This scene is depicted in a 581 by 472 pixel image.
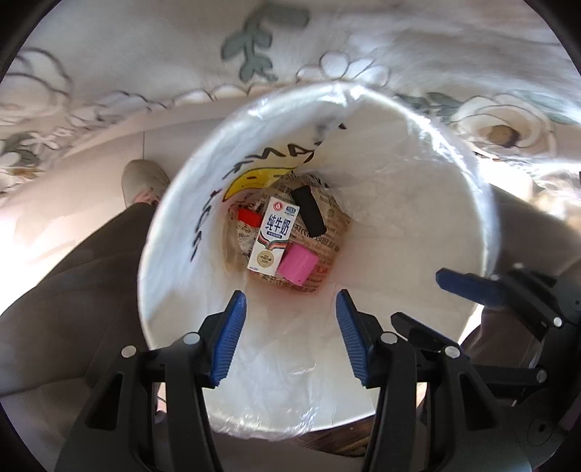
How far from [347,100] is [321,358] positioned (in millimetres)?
238

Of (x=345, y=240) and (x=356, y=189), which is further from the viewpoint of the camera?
(x=345, y=240)

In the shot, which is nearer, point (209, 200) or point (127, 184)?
point (209, 200)

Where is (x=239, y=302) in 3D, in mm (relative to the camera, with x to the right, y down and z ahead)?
(-28, 31, 109)

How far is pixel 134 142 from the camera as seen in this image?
292 millimetres

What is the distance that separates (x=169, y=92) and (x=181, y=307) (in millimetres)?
136

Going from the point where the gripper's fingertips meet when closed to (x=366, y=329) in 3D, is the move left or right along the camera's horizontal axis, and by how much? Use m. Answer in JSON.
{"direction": "right", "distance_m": 0.031}

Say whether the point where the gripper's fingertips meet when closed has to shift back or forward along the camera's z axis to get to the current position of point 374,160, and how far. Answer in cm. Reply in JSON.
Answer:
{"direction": "forward", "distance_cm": 2.8}

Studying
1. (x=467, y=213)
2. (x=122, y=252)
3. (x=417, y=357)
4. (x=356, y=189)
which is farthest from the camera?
(x=356, y=189)

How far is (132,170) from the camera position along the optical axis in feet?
0.933

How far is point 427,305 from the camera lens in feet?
0.629

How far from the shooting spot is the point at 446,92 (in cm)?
7.3

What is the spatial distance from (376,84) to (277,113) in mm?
55

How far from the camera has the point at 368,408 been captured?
153 mm

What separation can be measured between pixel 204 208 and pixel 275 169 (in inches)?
3.08

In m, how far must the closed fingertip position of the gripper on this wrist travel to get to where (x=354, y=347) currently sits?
0.055

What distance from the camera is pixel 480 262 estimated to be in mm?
132

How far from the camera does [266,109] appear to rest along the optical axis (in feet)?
0.265

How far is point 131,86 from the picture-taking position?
4.6 cm

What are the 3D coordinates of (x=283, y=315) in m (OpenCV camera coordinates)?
(-0.014, 0.100, 0.290)

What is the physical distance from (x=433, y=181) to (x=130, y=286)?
0.823ft

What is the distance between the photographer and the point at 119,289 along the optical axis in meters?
0.136

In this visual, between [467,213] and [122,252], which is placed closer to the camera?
[467,213]

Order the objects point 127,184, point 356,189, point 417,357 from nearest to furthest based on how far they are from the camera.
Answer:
1. point 417,357
2. point 356,189
3. point 127,184

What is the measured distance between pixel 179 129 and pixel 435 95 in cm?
37.0

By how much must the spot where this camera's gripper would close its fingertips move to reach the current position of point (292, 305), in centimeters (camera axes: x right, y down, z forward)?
(0.0, 6.0, 18.9)

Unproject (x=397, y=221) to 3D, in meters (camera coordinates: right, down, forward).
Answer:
(0.113, -0.022, 0.220)
